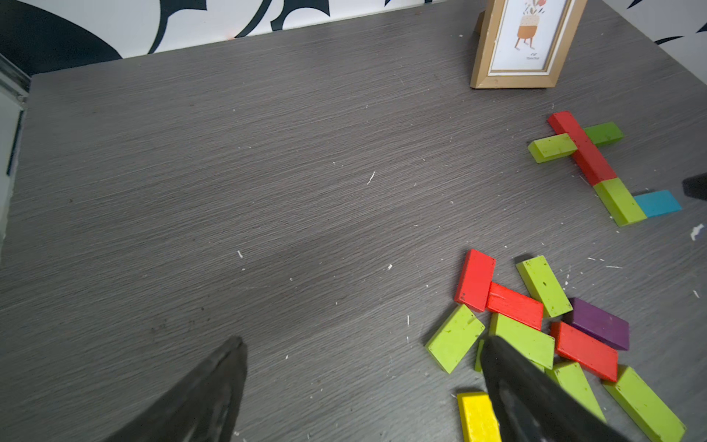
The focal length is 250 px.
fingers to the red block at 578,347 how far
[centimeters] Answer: Approximately 28.0 cm.
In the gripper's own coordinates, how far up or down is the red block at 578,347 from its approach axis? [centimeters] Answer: Down by 13.9 cm.
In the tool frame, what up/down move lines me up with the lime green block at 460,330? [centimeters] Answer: Down by 12.7 cm.
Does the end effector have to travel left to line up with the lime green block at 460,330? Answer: No.
